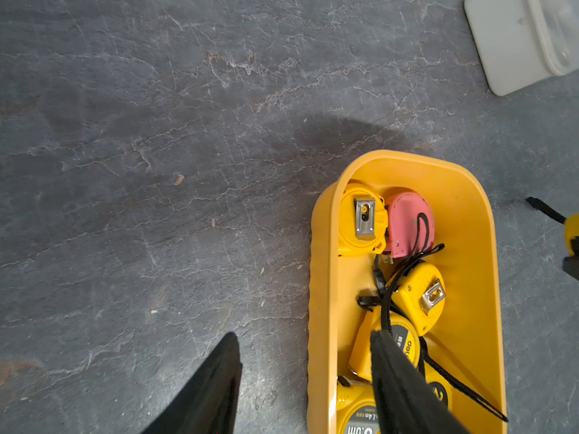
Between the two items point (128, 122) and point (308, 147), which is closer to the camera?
point (128, 122)

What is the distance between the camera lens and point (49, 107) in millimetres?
167

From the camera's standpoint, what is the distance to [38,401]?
155mm

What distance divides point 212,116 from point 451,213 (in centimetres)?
23.4

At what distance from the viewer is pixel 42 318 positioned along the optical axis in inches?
6.25

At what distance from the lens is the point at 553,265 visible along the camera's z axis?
33.7 cm

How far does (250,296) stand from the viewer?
19.9 cm

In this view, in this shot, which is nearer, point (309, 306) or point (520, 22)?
point (309, 306)

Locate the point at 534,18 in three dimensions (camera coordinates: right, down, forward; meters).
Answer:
(0.278, -0.211, 0.255)

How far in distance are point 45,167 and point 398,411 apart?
226 mm

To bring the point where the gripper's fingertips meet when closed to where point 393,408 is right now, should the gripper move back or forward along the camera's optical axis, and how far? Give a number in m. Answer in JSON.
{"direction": "back", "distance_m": 0.023}

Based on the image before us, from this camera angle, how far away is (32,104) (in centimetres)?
16.4

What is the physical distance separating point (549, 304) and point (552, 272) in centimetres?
4.4

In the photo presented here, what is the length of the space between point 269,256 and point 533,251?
0.378 meters

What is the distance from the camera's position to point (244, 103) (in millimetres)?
209

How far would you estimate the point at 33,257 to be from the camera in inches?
6.27

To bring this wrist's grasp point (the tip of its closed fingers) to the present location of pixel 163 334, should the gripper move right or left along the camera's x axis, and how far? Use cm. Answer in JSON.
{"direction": "left", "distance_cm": 9.3}

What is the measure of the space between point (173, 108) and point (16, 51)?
3.68 inches

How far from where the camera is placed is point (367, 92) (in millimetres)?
253

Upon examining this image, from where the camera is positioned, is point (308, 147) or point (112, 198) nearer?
point (112, 198)

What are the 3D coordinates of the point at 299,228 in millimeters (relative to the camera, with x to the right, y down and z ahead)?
(10, 9, 217)

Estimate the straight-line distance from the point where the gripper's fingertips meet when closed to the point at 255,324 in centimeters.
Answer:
11.2

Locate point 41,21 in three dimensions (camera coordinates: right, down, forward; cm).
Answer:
(-16.7, -12.3, 16.9)

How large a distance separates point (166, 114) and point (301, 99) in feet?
0.383

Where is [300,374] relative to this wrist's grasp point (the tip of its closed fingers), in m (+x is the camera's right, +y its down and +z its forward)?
(0.005, 0.076, 0.111)

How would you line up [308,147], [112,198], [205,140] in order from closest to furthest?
[112,198]
[205,140]
[308,147]

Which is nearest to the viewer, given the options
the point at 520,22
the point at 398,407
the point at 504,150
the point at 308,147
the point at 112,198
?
the point at 398,407
